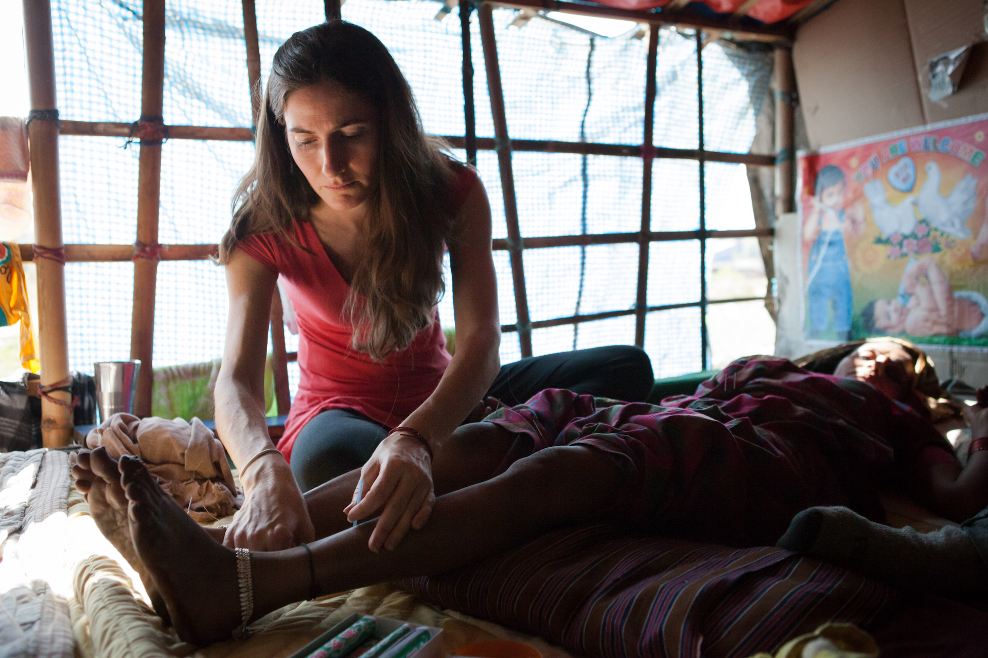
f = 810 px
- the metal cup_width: 8 centimetres
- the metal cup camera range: 162 centimetres
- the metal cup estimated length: 13 centimetres
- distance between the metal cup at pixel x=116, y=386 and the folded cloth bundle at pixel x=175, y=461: 33 centimetres
